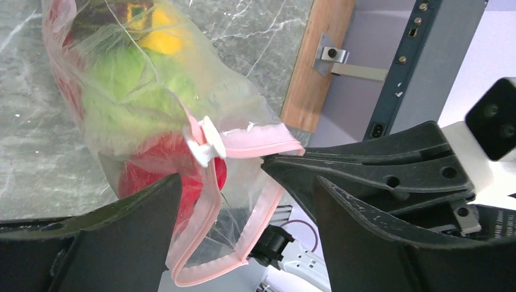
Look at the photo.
How far sideways must you move the gripper to be aligned with the bag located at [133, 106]? [millimetres] Count right as positive. Answer: -77
